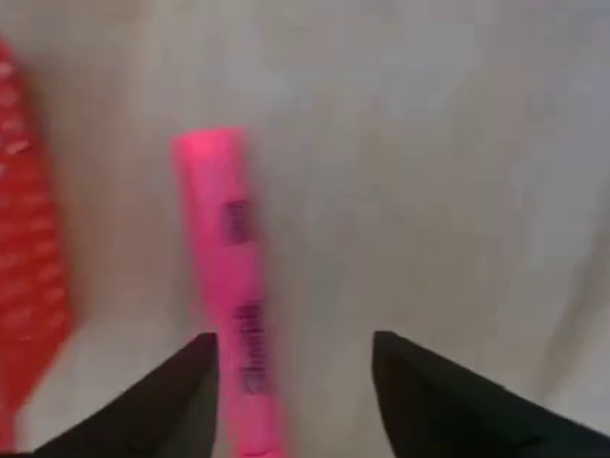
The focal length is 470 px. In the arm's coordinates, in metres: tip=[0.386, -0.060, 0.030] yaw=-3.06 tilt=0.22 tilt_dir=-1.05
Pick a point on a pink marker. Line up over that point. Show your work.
Pink marker: pixel (241, 362)
Spot straight below the gripper: (290, 310)
Offset right in the picture ≈ -0.014 m
Offset up in the picture ≈ -0.015 m
Picture right, in the arm's axes = (cos(yaw), sin(yaw)) = (cos(-3.06), sin(-3.06)) = (-0.997, -0.082)
Picture up, in the arm's axes = (-sin(yaw), cos(yaw)) = (0.082, -0.997)
Move = offset right × picture right + offset up × picture up = -0.014 × (-0.997, -0.082) + (-0.015) × (0.082, -0.997) = (0.013, 0.016) m
New position = tip + move = (0.386, -0.060) + (0.013, 0.016) = (0.399, -0.044) m
Length of the move = √(0.013² + 0.016²) = 0.021 m
Lined up before the move (within 0.02 m)? 0.021 ≥ 0.02, so no
